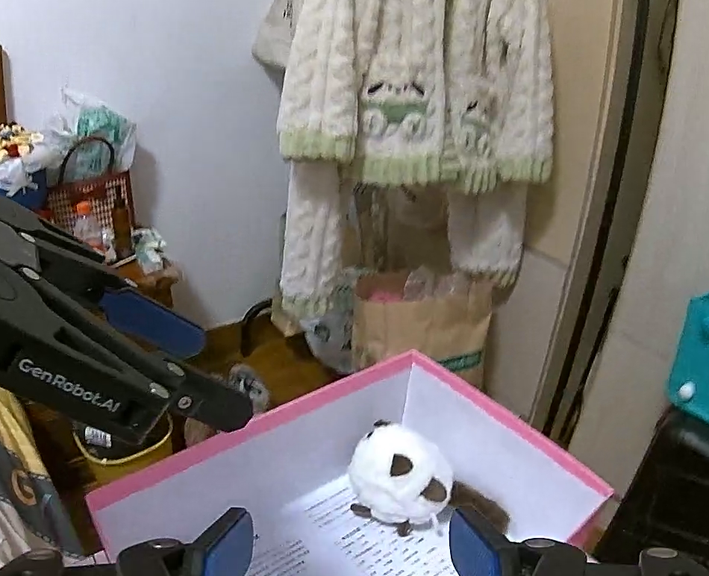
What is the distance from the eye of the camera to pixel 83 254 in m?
0.24

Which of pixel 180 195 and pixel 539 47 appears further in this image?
pixel 180 195

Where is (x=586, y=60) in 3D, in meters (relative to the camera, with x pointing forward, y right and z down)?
(1.066, 0.493, -0.517)

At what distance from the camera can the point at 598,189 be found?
1.17 metres

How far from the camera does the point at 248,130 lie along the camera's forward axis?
5.088 ft

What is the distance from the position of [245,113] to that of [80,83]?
482 millimetres

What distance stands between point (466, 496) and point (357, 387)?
13.0 centimetres

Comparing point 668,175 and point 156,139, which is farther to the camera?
point 156,139

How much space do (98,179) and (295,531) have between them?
1.11m

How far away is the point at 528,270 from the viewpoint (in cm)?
134.3

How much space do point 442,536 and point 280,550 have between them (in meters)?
0.13

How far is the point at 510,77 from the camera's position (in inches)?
41.55

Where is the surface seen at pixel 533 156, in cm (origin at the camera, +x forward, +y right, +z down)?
(108.8, 36.3, -28.2)

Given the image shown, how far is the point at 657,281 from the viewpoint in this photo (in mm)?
970

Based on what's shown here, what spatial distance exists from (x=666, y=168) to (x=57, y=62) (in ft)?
4.46

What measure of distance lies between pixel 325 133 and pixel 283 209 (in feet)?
2.67

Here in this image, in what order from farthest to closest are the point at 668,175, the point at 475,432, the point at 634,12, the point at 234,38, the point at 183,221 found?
1. the point at 183,221
2. the point at 234,38
3. the point at 634,12
4. the point at 668,175
5. the point at 475,432

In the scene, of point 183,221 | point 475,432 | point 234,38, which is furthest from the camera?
point 183,221

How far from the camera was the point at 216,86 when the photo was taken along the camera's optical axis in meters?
1.44

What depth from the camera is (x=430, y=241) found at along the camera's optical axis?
1.50 m

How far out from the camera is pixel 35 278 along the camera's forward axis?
166 mm

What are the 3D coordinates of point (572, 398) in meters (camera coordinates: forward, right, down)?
(1.232, 0.519, 0.248)
